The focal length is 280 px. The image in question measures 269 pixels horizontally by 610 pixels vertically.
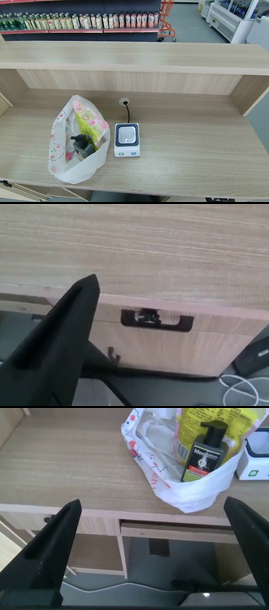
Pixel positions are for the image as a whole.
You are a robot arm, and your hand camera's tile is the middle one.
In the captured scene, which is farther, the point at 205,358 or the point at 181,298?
the point at 205,358

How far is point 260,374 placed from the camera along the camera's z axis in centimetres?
95.3

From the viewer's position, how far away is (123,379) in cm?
102.9

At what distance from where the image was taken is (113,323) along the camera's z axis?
495 mm

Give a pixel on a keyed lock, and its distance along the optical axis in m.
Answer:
[157, 319], 0.379 m

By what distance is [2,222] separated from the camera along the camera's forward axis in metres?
0.401

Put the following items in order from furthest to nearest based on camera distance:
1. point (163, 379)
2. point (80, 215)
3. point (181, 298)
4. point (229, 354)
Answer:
point (163, 379)
point (229, 354)
point (80, 215)
point (181, 298)

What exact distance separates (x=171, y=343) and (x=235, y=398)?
533 millimetres

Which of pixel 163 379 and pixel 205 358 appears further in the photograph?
pixel 163 379

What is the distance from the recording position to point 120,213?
389 millimetres

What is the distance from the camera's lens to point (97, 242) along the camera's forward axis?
1.225 feet

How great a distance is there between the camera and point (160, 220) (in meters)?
0.378

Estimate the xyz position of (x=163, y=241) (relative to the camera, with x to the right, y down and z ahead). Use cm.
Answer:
(3.8, -8.3, 36.4)

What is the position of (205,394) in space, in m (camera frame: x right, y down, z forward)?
(0.252, 0.318, 0.964)

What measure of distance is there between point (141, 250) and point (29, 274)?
13.9cm

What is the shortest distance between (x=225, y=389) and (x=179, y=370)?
231 mm

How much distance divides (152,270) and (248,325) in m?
0.179

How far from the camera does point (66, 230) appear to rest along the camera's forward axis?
0.385m
